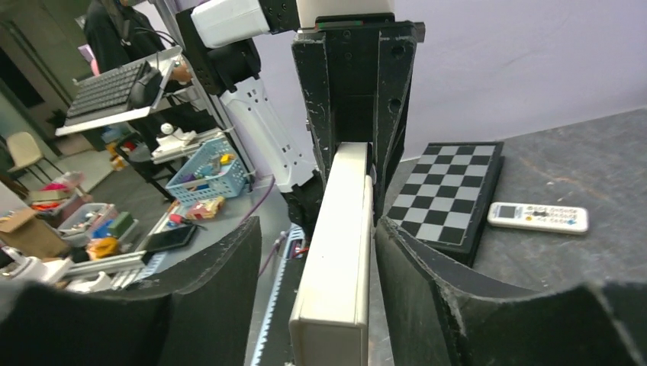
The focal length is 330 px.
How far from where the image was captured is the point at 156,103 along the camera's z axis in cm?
70.4

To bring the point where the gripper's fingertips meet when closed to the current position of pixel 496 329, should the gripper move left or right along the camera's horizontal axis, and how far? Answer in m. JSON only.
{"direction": "right", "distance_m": 0.029}

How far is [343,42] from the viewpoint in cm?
20.5

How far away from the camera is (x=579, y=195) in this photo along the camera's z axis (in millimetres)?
544

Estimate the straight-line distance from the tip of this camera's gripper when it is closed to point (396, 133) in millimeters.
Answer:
112

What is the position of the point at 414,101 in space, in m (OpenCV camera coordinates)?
(0.226, -0.201, 0.802)

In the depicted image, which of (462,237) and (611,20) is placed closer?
(462,237)

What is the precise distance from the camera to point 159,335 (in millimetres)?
57

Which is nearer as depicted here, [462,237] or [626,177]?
[462,237]

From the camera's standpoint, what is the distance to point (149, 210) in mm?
2877

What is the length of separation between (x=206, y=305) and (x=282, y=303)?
515 millimetres

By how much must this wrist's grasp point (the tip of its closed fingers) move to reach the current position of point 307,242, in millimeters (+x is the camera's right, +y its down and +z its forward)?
(-26, 100, 507)

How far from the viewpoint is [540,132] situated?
28.24 inches

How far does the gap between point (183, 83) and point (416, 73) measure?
0.572 metres

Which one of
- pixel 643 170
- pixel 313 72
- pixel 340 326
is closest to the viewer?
pixel 340 326

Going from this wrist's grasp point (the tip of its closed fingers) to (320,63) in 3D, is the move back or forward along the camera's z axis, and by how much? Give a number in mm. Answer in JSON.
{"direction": "forward", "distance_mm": 51}

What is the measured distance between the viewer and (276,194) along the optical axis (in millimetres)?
876

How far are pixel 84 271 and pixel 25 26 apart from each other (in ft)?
14.929

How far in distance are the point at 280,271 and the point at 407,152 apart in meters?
0.470

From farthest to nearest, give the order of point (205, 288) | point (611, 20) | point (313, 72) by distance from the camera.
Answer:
point (611, 20)
point (313, 72)
point (205, 288)

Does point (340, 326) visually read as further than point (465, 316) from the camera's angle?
Yes

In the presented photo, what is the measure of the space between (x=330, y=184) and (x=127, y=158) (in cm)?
184.6

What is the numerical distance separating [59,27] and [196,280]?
522.6 cm

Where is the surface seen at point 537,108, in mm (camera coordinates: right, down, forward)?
(509, -178, 773)

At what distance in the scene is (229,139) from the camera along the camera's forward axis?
894 mm

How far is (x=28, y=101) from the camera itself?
13.216ft

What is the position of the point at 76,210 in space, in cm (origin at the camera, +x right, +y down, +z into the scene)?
(-218.0, 23.1, 290.6)
